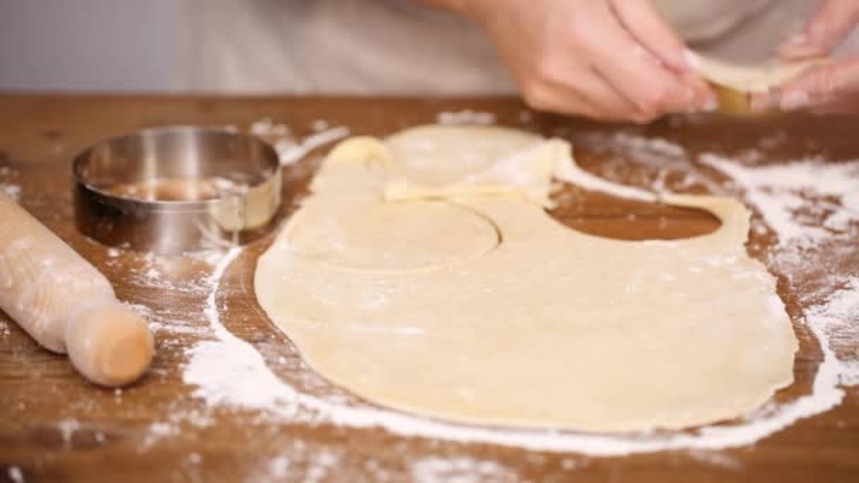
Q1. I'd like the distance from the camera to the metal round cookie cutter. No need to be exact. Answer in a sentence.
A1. The camera sees the metal round cookie cutter at a depth of 79 centimetres.

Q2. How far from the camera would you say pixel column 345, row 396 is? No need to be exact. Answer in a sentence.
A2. From the lens, pixel column 345, row 396 is about 60 centimetres away.

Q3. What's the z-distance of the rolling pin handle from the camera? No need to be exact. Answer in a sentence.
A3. The camera's distance to the rolling pin handle comes out to 58 centimetres.

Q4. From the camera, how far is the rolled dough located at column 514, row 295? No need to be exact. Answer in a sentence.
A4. The depth of the rolled dough located at column 514, row 295 is 67 centimetres.

